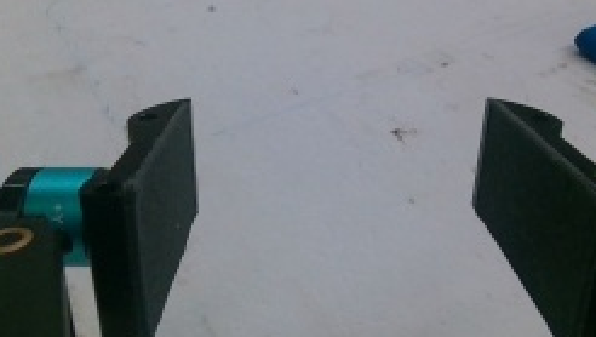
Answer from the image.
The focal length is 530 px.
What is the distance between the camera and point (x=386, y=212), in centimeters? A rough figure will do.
approx. 22 centimeters
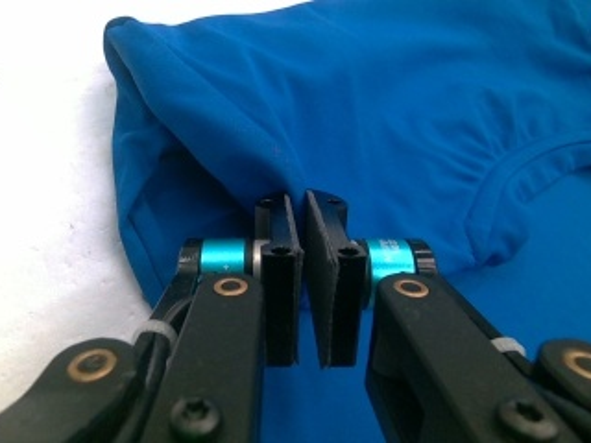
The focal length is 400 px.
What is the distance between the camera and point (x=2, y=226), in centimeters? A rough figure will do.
approx. 10 centimeters
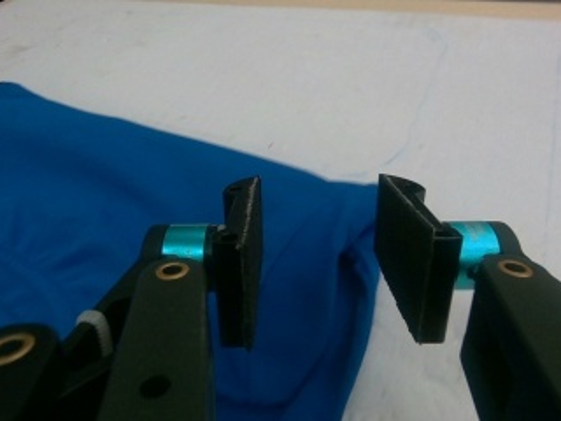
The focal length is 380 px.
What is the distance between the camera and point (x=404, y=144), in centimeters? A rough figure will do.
approx. 21 centimeters
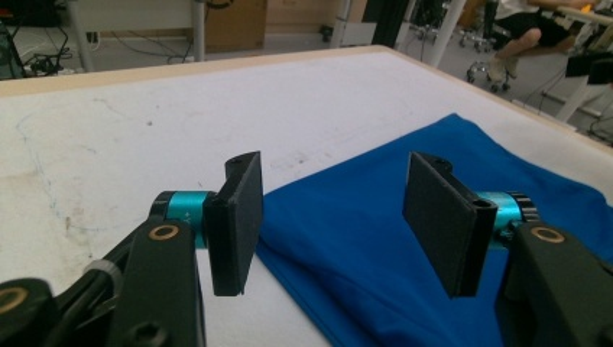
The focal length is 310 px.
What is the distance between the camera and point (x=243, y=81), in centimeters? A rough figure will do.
approx. 41 centimeters
